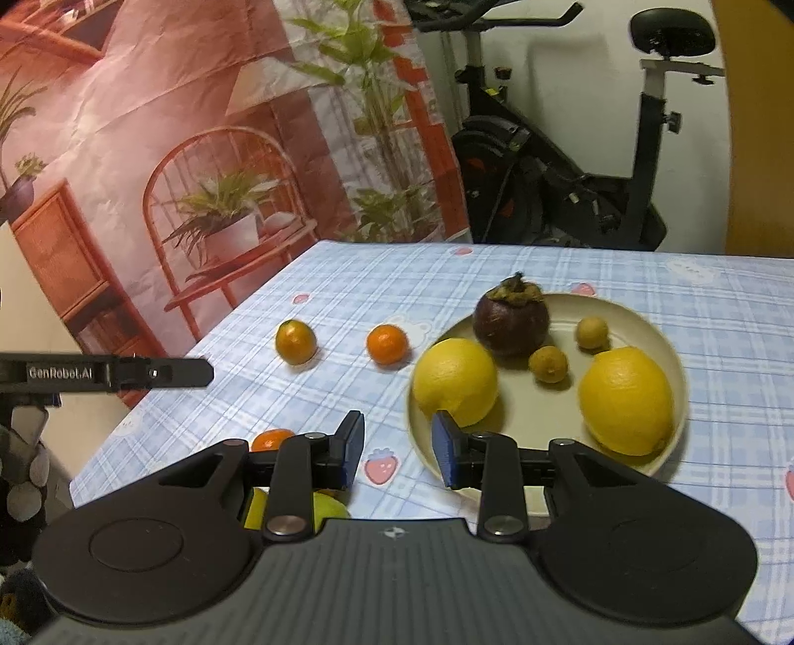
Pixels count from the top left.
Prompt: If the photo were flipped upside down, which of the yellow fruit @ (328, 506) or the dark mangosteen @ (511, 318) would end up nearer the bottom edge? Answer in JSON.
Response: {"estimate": "the dark mangosteen"}

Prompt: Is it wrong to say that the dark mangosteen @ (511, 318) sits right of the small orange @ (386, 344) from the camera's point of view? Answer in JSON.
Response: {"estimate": "no"}

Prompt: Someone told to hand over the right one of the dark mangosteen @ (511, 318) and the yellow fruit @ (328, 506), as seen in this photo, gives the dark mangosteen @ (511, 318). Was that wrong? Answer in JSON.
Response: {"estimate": "no"}

